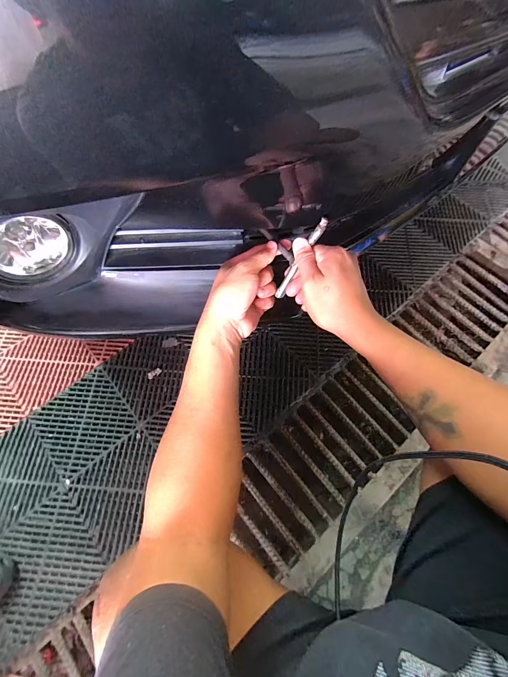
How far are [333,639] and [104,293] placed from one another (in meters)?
0.471

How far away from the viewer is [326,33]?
35.7 centimetres

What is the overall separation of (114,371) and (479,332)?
3.280ft

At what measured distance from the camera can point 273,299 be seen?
1.356ft

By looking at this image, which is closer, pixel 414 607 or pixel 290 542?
pixel 414 607

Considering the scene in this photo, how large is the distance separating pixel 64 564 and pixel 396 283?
3.444 feet

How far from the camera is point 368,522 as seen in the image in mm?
641

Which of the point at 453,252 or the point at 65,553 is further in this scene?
the point at 453,252

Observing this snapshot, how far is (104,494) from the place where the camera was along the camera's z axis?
2.132 ft

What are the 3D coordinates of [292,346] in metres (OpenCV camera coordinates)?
(0.100, 0.021, 0.769)

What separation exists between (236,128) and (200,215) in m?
0.182

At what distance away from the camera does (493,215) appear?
0.966 meters

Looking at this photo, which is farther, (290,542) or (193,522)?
(290,542)

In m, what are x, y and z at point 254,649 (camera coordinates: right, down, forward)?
(0.000, 0.320, 0.304)

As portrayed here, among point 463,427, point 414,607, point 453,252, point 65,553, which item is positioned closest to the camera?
point 463,427

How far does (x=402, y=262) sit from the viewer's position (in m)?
0.896

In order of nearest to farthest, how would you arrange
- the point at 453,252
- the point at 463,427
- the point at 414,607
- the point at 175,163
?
the point at 463,427
the point at 414,607
the point at 175,163
the point at 453,252

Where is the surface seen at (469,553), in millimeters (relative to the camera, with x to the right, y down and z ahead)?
(233, 233, 319)

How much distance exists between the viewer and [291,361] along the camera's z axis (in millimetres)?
756

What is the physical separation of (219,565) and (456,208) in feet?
3.884

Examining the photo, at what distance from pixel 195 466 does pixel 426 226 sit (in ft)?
3.311

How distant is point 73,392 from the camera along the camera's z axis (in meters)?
0.739

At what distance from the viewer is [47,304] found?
357mm
